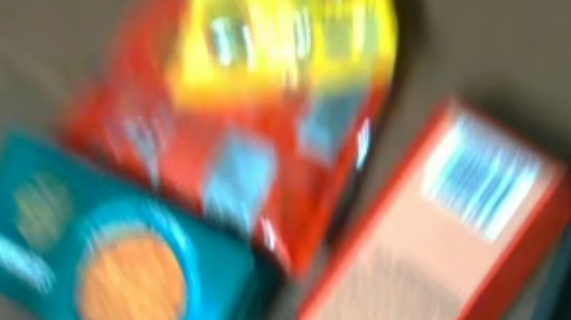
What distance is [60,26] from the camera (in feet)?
1.401

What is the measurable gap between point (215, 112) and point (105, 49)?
11.8 cm

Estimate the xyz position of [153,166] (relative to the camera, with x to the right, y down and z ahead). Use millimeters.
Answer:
(-65, 4, 335)

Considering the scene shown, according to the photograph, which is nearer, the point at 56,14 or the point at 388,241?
the point at 388,241

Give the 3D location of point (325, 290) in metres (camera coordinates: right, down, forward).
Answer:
(0.018, 0.058, 0.276)

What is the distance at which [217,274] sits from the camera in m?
0.298

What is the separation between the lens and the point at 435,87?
0.316 meters

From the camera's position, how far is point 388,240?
10.49 inches

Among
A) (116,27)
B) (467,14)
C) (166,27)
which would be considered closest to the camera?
(467,14)

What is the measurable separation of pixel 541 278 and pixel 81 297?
0.737 feet

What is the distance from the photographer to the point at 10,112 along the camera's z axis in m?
0.430

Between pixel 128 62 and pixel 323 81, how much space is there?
0.128m

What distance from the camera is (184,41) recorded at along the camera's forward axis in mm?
343

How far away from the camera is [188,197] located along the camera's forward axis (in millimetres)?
322

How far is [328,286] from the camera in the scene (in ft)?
0.902

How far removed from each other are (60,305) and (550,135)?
0.257 metres

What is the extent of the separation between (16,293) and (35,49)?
16.5 centimetres

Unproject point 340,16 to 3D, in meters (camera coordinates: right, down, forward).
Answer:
(0.028, -0.069, 0.311)

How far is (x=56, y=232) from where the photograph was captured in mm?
341

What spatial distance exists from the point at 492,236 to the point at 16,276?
0.245 m

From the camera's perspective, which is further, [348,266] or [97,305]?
[97,305]

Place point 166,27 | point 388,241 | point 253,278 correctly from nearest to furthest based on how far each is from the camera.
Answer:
point 388,241 → point 253,278 → point 166,27
